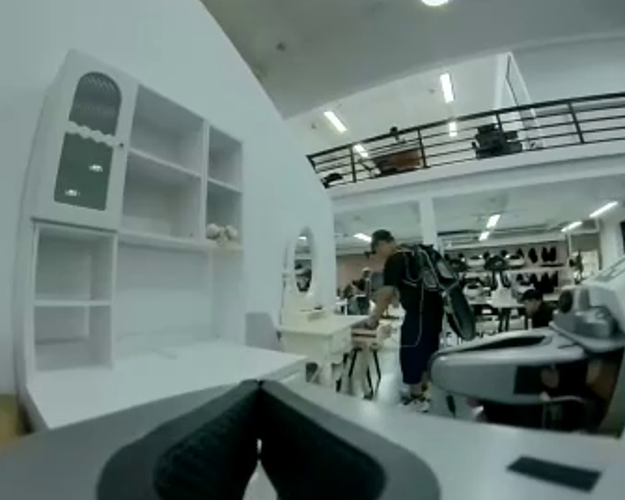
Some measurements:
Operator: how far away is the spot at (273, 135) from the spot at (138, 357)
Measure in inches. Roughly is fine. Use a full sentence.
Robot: The segment joining the spot at (138, 357) and the spot at (273, 135) has a length of 74 inches.
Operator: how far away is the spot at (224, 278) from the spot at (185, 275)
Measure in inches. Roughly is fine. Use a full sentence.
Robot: The segment joining the spot at (185, 275) and the spot at (224, 278) has a length of 9 inches.
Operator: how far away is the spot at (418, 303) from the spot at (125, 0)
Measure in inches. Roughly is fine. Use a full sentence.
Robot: The segment joining the spot at (125, 0) and the spot at (418, 303) has a length of 102 inches.
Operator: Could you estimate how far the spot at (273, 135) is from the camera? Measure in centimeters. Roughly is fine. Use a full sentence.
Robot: In camera coordinates, the spot at (273, 135) has a depth of 218 centimeters.
